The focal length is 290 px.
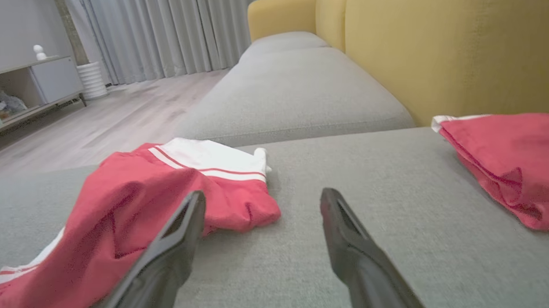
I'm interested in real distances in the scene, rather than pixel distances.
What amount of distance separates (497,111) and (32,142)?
2570 millimetres

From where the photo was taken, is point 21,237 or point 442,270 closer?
point 442,270

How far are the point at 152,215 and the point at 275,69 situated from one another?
3.031 ft

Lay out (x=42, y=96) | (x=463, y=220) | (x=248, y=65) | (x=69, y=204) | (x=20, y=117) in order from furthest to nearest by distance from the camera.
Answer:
(x=42, y=96), (x=20, y=117), (x=248, y=65), (x=69, y=204), (x=463, y=220)

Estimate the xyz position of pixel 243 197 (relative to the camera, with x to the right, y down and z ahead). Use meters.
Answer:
(-0.028, 0.040, 0.256)

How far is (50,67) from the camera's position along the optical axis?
7.724 ft

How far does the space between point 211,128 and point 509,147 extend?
51.7cm

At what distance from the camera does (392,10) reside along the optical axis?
834 millimetres

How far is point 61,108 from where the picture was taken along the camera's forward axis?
2.852 metres

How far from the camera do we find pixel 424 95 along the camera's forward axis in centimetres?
66.0

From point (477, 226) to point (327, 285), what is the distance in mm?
137

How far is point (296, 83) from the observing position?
0.818 meters

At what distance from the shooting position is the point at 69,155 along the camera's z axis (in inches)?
62.98

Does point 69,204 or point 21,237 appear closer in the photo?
point 21,237

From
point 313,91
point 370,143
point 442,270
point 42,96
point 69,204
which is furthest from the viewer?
point 42,96

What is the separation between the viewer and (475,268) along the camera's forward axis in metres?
0.196

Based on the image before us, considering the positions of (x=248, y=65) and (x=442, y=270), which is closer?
(x=442, y=270)

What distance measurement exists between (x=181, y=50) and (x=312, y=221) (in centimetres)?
375.2

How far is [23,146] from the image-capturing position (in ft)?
6.155

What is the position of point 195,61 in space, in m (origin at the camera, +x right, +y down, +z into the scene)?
(-0.987, -1.157, 3.611)

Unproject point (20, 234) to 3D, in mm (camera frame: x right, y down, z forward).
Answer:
(-278, 87, 285)

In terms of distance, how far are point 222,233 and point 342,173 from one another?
0.152m

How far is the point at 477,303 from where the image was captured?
0.571 ft
